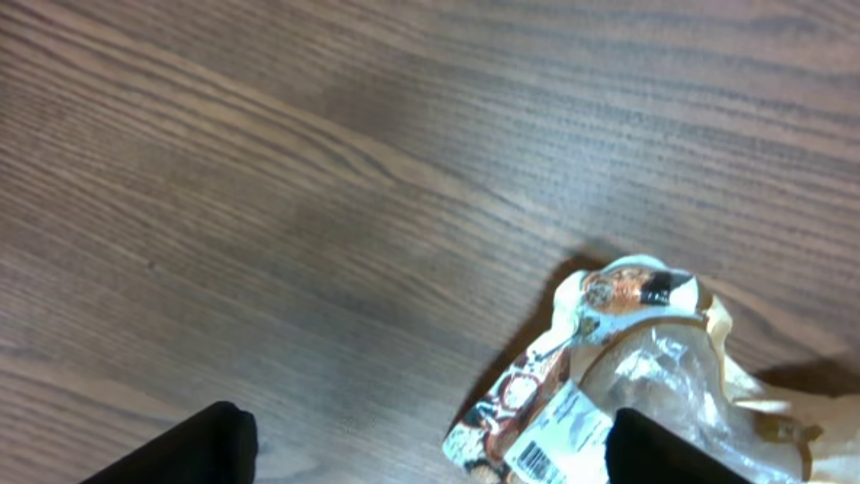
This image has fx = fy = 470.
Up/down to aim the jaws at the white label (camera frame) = Down
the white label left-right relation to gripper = Right
